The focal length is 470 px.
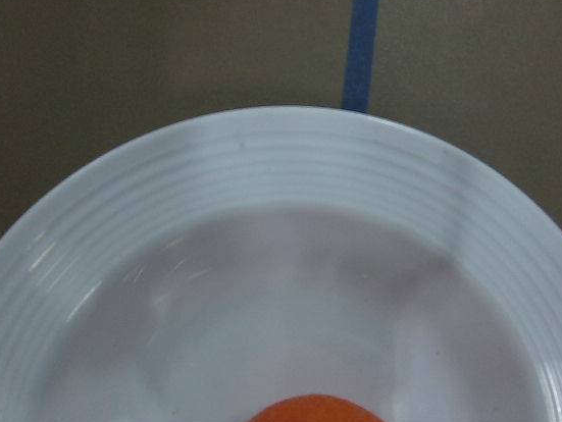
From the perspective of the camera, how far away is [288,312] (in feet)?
0.550

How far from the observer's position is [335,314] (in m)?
0.168

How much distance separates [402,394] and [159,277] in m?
0.095

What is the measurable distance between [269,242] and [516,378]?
91 mm

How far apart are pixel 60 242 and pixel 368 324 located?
105 millimetres

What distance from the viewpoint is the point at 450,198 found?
147mm

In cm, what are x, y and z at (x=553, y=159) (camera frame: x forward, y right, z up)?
(18.5, 10.6, 2.0)

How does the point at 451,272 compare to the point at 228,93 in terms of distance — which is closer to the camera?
the point at 451,272

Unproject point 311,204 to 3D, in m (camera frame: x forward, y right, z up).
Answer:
(0.150, 0.010, 0.002)

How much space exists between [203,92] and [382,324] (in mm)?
108

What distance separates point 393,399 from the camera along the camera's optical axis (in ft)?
0.554

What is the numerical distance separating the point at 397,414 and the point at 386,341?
1.04 inches

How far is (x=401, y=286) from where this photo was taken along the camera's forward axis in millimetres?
161

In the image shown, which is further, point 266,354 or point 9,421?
point 266,354

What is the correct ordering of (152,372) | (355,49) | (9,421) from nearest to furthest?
(9,421)
(152,372)
(355,49)

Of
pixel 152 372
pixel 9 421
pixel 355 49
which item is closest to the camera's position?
pixel 9 421

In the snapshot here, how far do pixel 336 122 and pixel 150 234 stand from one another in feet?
0.216

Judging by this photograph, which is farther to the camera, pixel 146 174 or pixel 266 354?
pixel 266 354

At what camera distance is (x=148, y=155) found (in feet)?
0.457

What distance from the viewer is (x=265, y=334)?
6.58 inches

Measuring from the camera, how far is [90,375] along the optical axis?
0.150 meters

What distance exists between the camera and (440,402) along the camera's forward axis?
0.544ft

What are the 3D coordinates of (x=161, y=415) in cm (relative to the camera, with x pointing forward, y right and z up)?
(16.2, -4.1, -7.0)
